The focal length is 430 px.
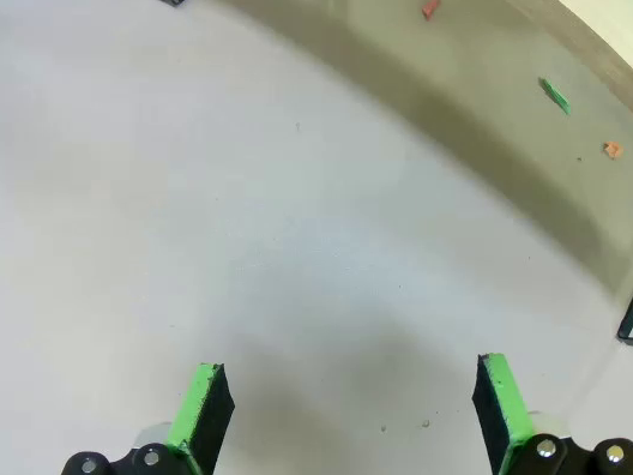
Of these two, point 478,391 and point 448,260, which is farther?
point 448,260

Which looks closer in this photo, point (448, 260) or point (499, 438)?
point (499, 438)

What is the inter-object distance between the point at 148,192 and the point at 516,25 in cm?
28.3

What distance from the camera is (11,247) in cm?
23.5

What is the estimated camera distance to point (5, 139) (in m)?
0.242

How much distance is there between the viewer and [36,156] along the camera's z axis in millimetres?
243

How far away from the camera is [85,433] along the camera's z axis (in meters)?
0.225

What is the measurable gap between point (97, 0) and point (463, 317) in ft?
1.097

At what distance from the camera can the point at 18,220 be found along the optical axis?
9.34 inches

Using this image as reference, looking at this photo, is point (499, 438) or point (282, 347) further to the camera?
point (282, 347)

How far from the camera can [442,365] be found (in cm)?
24.3

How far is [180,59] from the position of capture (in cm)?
25.5

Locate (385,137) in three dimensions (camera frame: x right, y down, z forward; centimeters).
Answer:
(4.1, -6.1, 25.7)

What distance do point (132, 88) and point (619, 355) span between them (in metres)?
0.380

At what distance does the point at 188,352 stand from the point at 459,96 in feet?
0.757

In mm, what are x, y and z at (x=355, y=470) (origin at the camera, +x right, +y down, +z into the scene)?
(22, 139, 232)

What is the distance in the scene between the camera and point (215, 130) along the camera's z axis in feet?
0.824

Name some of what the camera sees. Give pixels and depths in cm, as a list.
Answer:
- board (628, 22): 9.8 cm
- green scrap (555, 96): 26.9 cm
